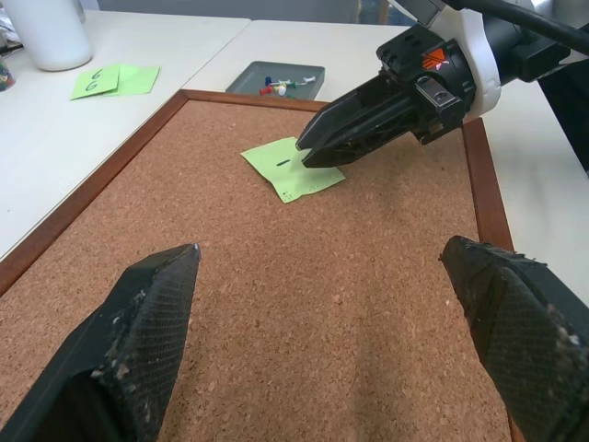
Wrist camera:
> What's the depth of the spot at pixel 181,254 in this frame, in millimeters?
89
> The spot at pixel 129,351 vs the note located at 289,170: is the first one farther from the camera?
no
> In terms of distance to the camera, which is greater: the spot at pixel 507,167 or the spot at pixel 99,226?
spot at pixel 507,167
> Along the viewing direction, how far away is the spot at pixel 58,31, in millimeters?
449
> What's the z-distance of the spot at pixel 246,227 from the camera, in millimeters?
230
